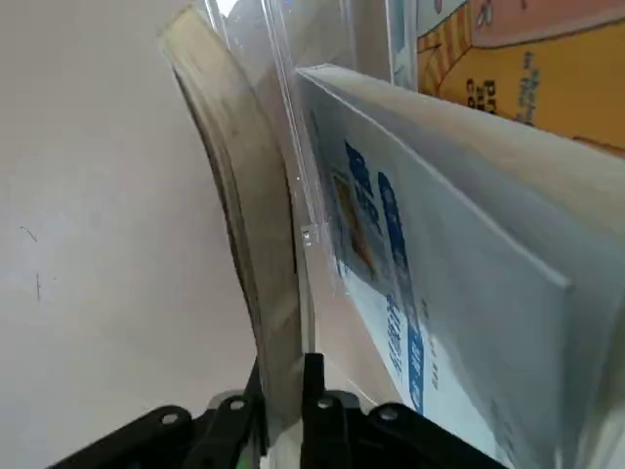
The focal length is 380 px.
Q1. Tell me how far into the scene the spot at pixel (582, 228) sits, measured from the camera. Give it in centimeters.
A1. The estimated depth of the spot at pixel (582, 228) from the camera is 6.5 centimeters.

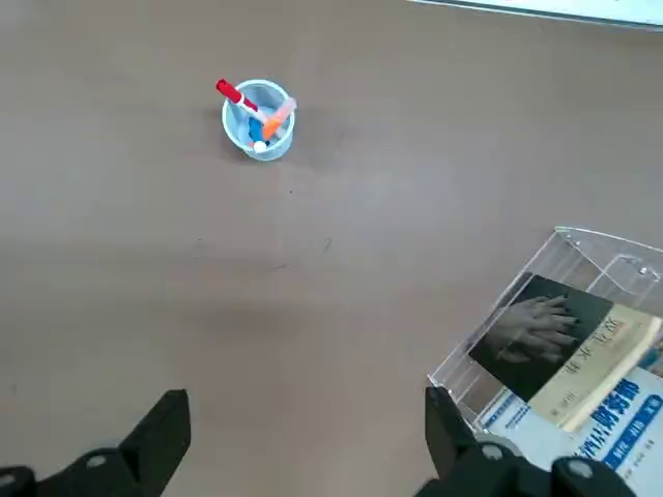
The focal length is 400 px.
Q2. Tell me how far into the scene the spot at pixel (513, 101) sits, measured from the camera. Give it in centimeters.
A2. The estimated depth of the spot at pixel (513, 101) from the camera is 61.2 centimeters.

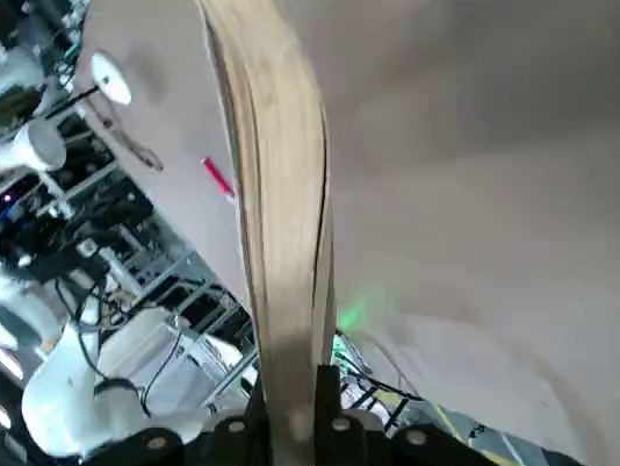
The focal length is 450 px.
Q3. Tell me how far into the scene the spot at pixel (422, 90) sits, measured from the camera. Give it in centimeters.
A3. The estimated depth of the spot at pixel (422, 90) from the camera is 49.9 centimeters.

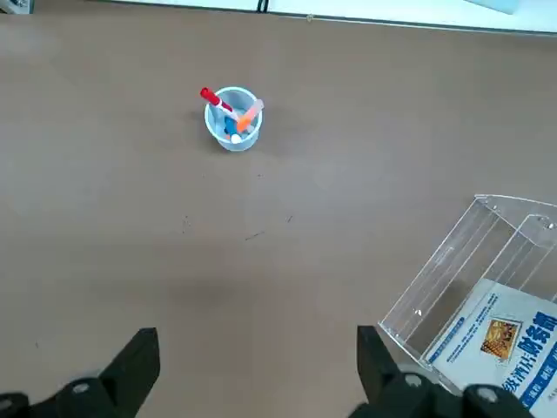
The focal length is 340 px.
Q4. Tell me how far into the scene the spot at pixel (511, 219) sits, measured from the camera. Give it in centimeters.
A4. The estimated depth of the spot at pixel (511, 219) from the camera is 64.4 centimeters.

